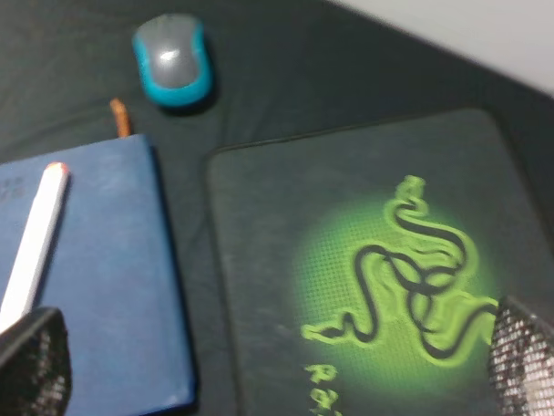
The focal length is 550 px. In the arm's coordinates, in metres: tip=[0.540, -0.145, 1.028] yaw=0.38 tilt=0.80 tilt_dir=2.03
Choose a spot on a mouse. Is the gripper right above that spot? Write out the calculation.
Mouse: at (173, 61)
Going straight down, the gripper lands at: (288, 406)
Offset right in the picture ≈ -0.087 m
Offset up in the picture ≈ 0.268 m
Picture right, in the arm's axes = (cos(yaw), sin(yaw)) = (cos(0.38), sin(0.38)) = (0.929, 0.371)
Picture up, in the arm's axes = (-sin(yaw), cos(yaw)) = (-0.371, 0.929)
Move = offset right · picture right + offset up · picture up = -0.087 · (0.929, 0.371) + 0.268 · (-0.371, 0.929) = (-0.180, 0.217) m
Target = tip + move = (0.540, -0.145) + (-0.180, 0.217) = (0.360, 0.072) m
Distance to move = √((-0.180)² + 0.217²) = 0.282 m
Lined up (within 0.02 m)? 0.282 ≥ 0.02, so no
